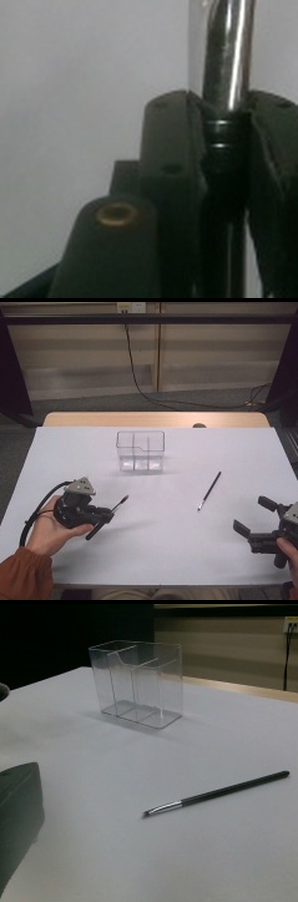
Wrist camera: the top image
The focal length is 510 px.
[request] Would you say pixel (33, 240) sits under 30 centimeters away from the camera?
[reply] Yes.
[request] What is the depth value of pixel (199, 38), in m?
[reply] 0.082 meters.
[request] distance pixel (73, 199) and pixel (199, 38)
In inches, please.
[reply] 3.5 inches.
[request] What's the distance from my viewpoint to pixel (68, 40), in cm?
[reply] 17.8 centimeters.
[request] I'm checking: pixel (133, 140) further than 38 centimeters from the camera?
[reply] No.
